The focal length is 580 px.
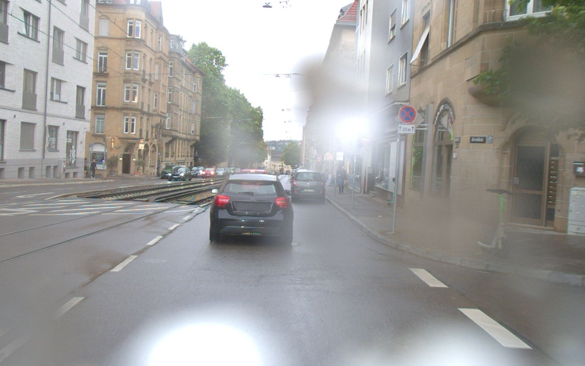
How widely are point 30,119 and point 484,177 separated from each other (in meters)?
32.5

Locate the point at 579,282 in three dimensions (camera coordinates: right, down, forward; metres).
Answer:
(4.17, 1.37, 8.59)

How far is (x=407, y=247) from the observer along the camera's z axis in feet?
38.9

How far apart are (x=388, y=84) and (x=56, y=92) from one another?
25.7 meters

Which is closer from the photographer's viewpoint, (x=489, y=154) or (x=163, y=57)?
(x=489, y=154)

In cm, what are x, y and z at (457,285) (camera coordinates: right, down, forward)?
(234, 138, 836)

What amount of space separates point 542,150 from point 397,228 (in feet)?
14.4

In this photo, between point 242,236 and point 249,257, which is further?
point 242,236

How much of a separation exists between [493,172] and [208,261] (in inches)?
378

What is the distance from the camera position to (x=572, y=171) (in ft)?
48.8

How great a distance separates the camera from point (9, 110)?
36097mm

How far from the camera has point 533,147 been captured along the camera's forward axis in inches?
628

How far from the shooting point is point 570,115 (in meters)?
9.65

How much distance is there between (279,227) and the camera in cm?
1166

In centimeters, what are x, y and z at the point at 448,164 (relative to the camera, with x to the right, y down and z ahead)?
(555, -62, 2077)

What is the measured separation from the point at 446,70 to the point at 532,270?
453 inches

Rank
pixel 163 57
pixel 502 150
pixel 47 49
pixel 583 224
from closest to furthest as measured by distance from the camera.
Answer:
pixel 583 224
pixel 502 150
pixel 47 49
pixel 163 57

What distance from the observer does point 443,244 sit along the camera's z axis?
12328mm

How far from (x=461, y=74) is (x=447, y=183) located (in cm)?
352

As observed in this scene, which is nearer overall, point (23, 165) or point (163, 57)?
point (23, 165)

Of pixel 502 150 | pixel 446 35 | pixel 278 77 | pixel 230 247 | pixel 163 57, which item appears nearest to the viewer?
pixel 230 247

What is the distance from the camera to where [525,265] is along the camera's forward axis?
9518 mm

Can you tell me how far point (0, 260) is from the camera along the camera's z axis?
29.6 ft
